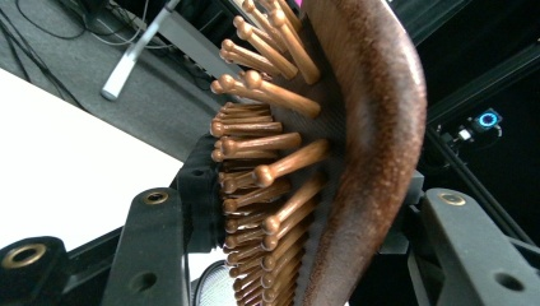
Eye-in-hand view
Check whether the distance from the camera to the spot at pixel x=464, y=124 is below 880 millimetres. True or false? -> False
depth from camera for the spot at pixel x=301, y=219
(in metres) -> Estimated at 0.074 metres.
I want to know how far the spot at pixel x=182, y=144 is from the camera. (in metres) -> The camera is 1.512 metres from the spot at pixel x=182, y=144.
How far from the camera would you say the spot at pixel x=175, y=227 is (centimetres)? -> 6.5 centimetres or so.
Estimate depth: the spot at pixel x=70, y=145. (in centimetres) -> 33.1 centimetres, roughly.
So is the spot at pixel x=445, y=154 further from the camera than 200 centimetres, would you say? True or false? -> False
